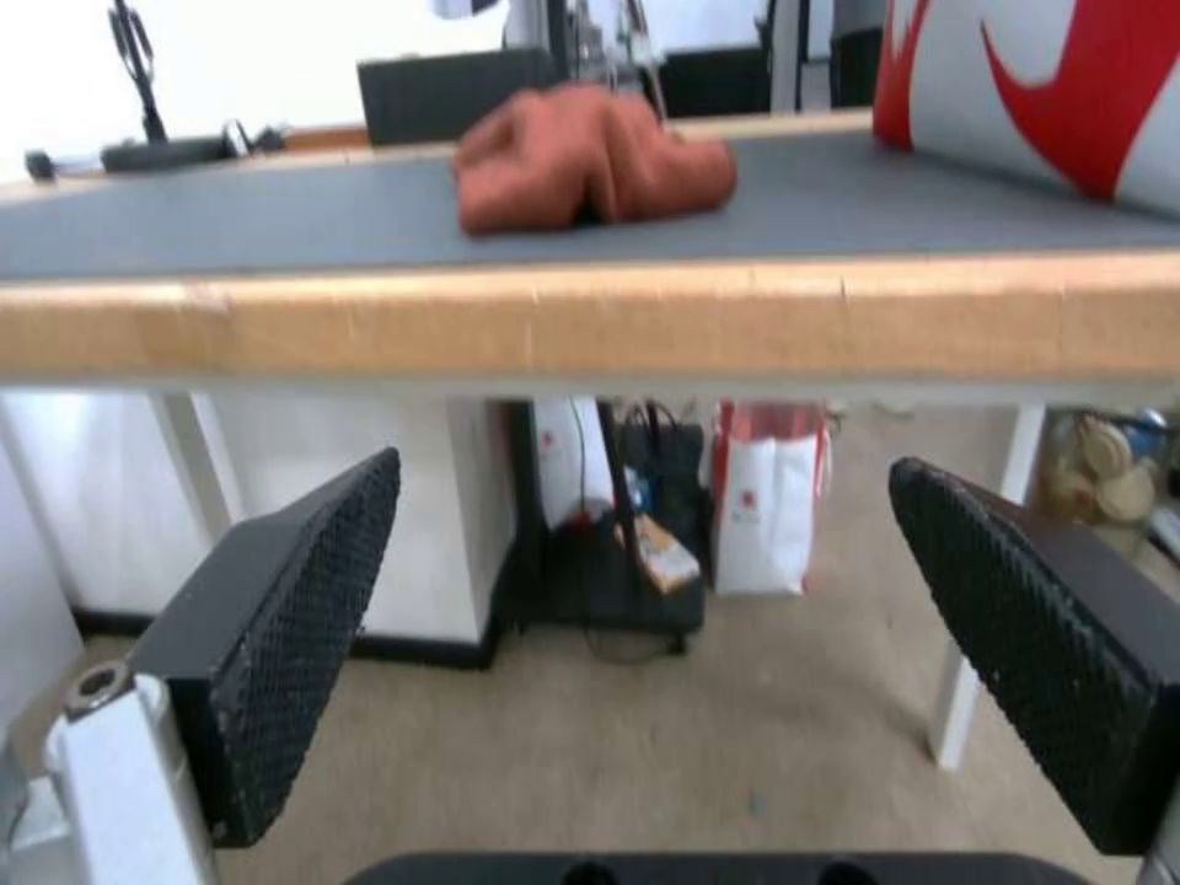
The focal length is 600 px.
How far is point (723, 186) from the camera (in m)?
0.277
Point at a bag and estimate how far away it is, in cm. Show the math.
Location: (772, 462)
Endpoints: (716, 498), (817, 499)
Size in pixels = √((817 − 716)² + (499 − 498)²) = 101 px
Actual size ≈ 20.1 cm
Distance = focal length × actual size ÷ size in pixels = 600 × 20.1 ÷ 101 = 119.4 cm
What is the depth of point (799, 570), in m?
1.250
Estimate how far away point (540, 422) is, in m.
1.171
